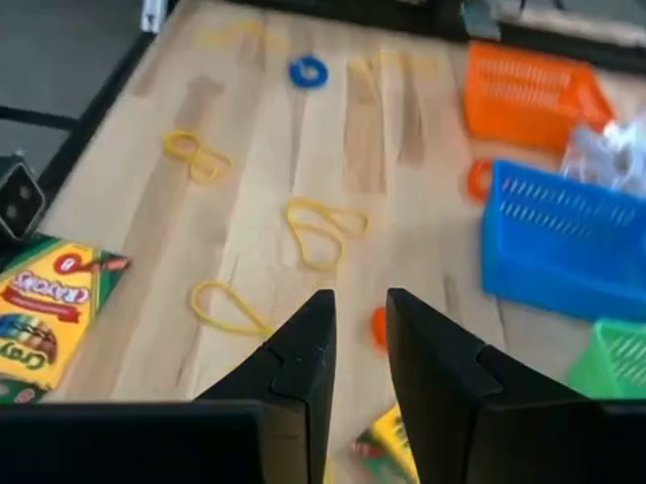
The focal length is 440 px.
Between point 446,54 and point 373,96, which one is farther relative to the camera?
point 446,54

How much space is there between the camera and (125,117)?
0.424 m

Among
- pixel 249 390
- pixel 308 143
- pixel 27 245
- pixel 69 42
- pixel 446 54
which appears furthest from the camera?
pixel 69 42

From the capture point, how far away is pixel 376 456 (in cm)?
26.1

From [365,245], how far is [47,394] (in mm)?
243

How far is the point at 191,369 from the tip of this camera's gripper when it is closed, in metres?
0.211

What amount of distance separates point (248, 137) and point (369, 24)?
307mm

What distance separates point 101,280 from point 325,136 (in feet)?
0.825

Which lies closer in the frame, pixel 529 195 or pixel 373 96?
pixel 529 195

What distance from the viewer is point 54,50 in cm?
181.4

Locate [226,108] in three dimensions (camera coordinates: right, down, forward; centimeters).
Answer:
(-10.0, -13.9, 45.6)

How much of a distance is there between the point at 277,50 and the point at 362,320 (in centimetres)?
37.6

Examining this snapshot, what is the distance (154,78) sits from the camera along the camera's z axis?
1.540ft

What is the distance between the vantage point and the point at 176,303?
312mm

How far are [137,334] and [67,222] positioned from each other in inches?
4.57

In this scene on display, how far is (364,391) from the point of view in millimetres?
292

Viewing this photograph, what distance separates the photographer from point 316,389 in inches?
2.61

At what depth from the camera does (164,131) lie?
1.377 feet

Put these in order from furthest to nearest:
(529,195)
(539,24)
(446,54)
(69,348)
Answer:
(539,24)
(446,54)
(529,195)
(69,348)

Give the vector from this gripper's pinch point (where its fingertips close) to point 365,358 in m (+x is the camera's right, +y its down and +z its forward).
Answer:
(0.017, 0.063, 0.198)

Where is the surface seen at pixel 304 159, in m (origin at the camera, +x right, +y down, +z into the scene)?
(-0.018, -0.080, 0.425)

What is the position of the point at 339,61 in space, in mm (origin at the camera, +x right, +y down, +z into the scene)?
(21, -225, 547)

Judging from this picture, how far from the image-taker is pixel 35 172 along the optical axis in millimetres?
360

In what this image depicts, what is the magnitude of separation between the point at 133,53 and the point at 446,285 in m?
0.422

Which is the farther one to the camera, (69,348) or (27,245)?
(27,245)

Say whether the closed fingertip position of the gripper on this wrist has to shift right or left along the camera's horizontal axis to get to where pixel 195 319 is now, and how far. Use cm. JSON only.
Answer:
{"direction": "left", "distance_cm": 10.0}

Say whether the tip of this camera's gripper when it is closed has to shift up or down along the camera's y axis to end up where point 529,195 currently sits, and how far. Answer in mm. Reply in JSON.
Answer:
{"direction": "up", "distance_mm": 60}
